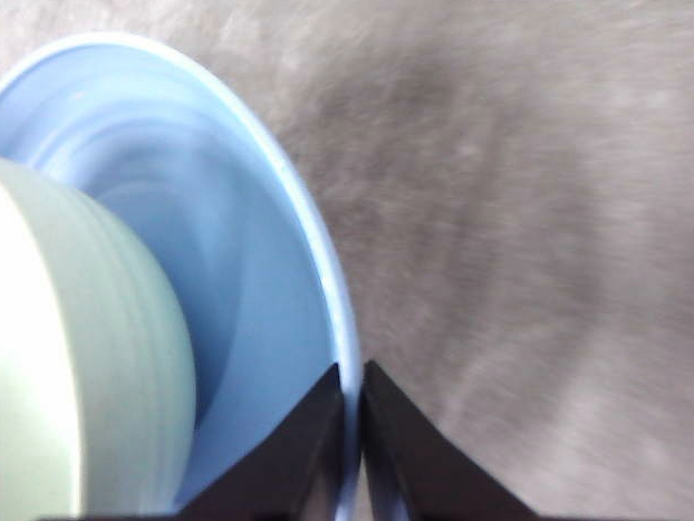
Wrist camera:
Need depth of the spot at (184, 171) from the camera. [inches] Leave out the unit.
5.9

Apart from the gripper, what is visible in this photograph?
A blue bowl, a pale green rounded object inside it and a mottled grey surface are visible.

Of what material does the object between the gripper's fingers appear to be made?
It appears to be made of smooth plastic.

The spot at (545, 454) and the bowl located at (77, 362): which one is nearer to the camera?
bowl located at (77, 362)

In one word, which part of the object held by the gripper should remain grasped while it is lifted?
Rim

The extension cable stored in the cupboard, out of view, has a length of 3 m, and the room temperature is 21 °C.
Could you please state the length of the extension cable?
The extension cable has a length of 3 m.

